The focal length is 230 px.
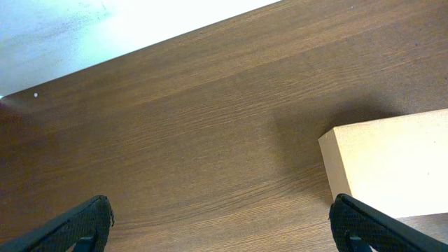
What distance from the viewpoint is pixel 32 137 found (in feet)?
1.801

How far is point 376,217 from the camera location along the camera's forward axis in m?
0.071

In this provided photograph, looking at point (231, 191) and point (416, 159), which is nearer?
point (416, 159)

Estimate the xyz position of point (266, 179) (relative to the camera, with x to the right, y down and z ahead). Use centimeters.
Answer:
(8.0, 10.2, 43.8)

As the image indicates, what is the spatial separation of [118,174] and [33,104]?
31.5 centimetres

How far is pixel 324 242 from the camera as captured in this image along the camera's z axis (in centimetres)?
39.7

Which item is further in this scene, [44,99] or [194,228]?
[44,99]

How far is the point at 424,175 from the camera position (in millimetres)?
294

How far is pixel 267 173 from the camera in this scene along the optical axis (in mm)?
441

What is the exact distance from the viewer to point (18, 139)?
1.816ft

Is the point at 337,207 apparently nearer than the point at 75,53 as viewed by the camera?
Yes

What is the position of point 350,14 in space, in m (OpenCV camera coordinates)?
(0.279, -0.248, 0.497)

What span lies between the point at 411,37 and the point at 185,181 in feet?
1.806

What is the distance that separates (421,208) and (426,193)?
2.0cm

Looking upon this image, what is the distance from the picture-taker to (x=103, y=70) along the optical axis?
56.6 centimetres

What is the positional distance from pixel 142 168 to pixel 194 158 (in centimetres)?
11.5

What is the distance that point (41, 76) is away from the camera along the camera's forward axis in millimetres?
563
